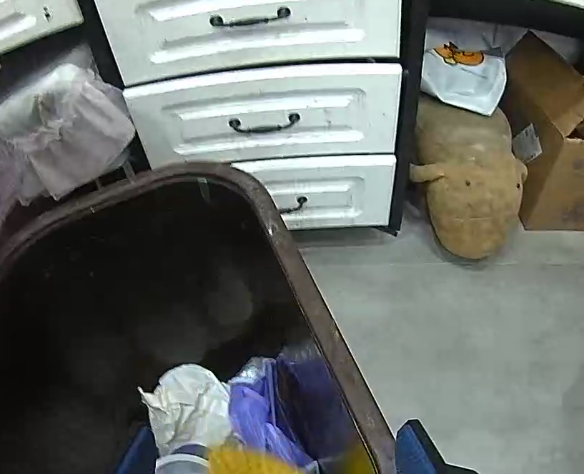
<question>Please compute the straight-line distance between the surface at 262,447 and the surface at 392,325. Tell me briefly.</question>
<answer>Looks like 0.483 m.</answer>
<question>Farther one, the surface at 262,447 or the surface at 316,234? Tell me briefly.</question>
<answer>The surface at 316,234.</answer>
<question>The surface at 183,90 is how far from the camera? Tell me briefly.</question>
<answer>Estimated at 0.651 m.</answer>
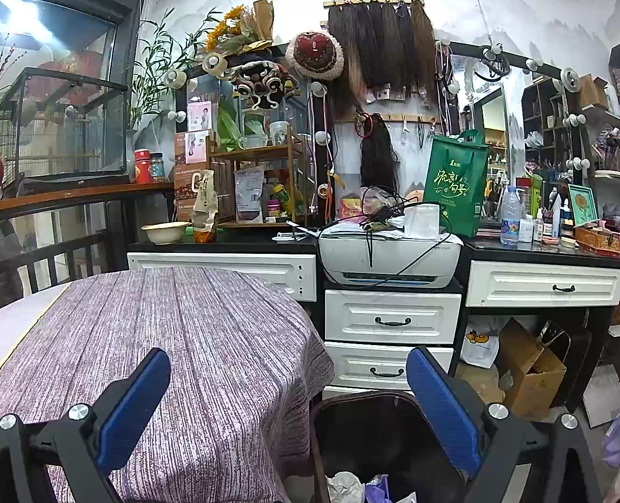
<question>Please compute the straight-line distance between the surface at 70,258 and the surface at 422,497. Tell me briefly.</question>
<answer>Looks like 1.852 m.</answer>
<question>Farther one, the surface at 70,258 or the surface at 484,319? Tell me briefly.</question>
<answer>The surface at 70,258.</answer>
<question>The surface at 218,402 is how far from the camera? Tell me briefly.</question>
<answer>Estimated at 0.256 m.</answer>
